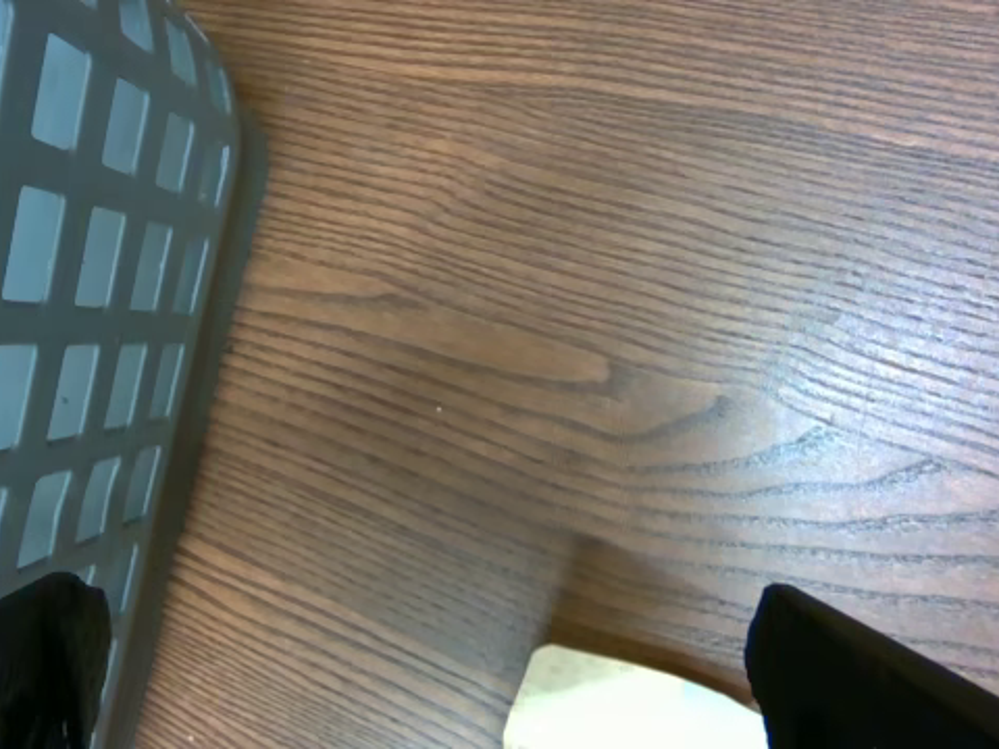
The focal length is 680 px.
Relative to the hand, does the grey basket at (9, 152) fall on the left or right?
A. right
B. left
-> B
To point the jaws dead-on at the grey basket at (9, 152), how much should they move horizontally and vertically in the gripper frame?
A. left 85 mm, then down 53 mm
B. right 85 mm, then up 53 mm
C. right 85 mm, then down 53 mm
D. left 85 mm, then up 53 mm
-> D
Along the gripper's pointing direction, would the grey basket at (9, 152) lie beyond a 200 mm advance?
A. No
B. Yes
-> A
